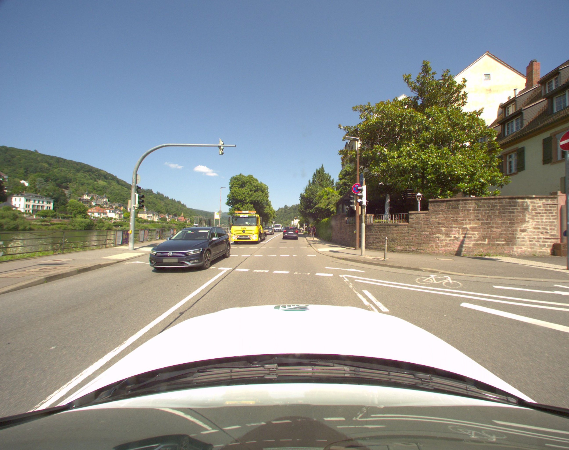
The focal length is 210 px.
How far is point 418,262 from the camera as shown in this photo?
7576 mm

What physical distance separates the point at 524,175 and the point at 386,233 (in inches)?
396

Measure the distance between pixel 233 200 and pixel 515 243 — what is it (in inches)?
2378

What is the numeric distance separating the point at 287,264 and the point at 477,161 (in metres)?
10.5

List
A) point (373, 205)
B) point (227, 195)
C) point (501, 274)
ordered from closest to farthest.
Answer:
point (501, 274) < point (373, 205) < point (227, 195)

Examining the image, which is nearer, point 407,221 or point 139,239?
point 407,221

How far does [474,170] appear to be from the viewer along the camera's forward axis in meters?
10.4

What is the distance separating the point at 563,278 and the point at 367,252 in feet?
20.1

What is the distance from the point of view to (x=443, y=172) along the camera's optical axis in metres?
10.4

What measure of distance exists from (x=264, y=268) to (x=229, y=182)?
61.6m

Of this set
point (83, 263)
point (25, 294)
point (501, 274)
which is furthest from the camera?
point (83, 263)

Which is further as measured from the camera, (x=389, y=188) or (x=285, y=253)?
(x=389, y=188)

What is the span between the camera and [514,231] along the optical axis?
857 centimetres

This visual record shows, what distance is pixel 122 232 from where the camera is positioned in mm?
14041

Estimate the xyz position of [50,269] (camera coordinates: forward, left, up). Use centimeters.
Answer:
(693, 775, -146)

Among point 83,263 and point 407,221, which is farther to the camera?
point 407,221

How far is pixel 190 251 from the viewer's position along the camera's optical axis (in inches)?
282

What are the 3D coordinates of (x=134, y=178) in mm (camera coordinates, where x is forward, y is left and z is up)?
(12415, 8959, 2594)

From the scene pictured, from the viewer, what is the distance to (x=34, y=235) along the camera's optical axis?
864 cm

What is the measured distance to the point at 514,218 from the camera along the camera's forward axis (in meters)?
8.57

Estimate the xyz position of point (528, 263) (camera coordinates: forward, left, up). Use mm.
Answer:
(7104, -8023, -1307)

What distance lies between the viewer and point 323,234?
82.3 ft

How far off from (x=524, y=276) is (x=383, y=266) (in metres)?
3.45
